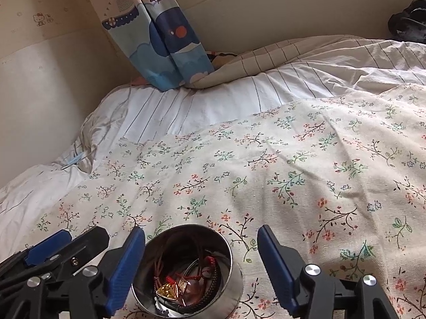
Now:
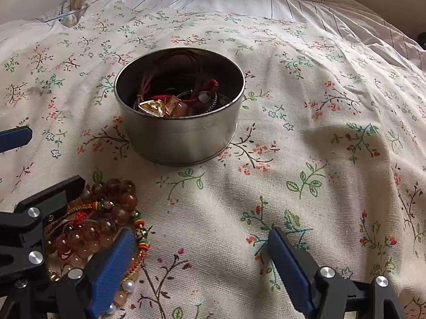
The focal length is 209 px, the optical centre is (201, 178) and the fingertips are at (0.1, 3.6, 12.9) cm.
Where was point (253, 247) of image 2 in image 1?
out of view
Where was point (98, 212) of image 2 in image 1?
out of view
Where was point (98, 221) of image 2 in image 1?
out of view
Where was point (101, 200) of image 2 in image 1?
out of view
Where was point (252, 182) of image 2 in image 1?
out of view
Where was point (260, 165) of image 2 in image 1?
out of view
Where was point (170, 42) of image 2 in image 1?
[173, 195]
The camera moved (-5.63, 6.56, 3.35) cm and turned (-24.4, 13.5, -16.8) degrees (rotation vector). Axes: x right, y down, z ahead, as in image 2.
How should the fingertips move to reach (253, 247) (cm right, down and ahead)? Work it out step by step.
Same point in image 1: out of view, so can't triangulate
Depth ≈ 11.8 cm
Right of the camera ≈ 3.2 cm
Down from the camera ≈ 4.1 cm
From the fingertips = (right, down, depth) - fingertips = (3.2, 4.1, 11.8) - (0.1, 3.6, 12.9) = (3.1, 0.5, -1.1) cm
Between the fingers? maybe
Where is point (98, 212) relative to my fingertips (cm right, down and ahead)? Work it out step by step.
Same point in image 1: out of view, so can't triangulate
Depth ≈ 12.5 cm
Right of the camera ≈ -6.8 cm
Down from the camera ≈ 2.3 cm
From the fingertips = (right, down, depth) - fingertips = (-6.8, 2.3, 12.5) - (0.1, 3.6, 12.9) = (-6.9, -1.3, -0.4) cm
Between the fingers? no
